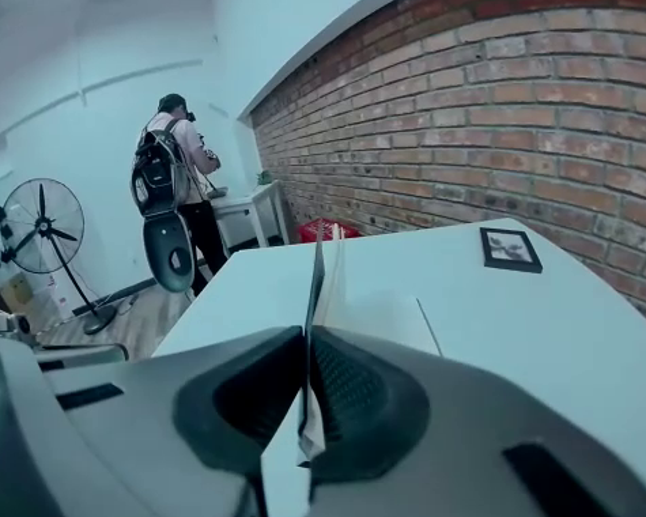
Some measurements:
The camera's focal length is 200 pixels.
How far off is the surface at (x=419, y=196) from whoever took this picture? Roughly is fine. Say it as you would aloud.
sixty-nine centimetres

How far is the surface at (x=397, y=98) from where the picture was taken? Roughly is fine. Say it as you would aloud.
fifty-six centimetres

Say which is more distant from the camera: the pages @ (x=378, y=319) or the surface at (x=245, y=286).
the surface at (x=245, y=286)

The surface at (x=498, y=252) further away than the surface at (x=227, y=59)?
no

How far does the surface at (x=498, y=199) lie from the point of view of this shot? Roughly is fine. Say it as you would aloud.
forty-seven centimetres

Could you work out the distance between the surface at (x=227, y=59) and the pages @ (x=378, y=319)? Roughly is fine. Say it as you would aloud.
two hundred twenty-four centimetres

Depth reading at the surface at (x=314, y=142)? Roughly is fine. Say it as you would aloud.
one hundred four centimetres

